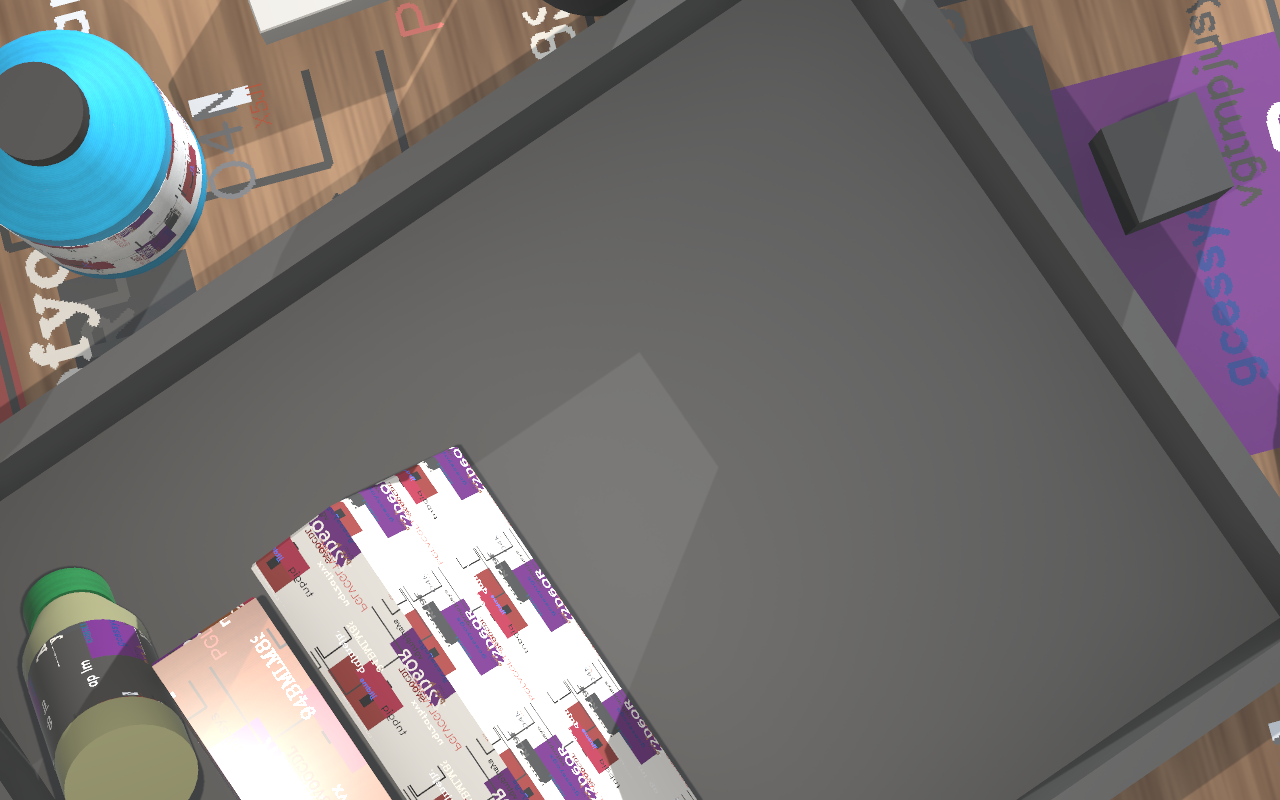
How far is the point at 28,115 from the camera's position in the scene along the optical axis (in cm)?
106.7

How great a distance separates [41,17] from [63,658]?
24.1 cm

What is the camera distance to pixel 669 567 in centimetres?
120.9

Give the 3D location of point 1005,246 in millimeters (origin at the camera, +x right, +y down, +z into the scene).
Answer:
(126, -53, 1218)

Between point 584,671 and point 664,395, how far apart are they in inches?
4.04

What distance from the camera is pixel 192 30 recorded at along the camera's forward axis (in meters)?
1.226

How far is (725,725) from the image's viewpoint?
3.952ft

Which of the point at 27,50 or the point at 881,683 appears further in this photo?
the point at 881,683

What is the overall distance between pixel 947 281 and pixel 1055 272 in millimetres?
43

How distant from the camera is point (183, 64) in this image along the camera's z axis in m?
1.225

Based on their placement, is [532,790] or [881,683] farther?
[881,683]

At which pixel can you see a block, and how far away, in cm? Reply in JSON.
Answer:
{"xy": [1160, 163], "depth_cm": 118.8}

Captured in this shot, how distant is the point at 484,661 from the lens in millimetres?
1132

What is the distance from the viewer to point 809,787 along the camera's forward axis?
120.3 centimetres

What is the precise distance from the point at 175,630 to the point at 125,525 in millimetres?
40

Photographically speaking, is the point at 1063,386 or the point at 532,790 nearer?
the point at 532,790

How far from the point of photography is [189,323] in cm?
114.3

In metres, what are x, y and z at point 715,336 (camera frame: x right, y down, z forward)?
(0.026, -0.022, 1.215)
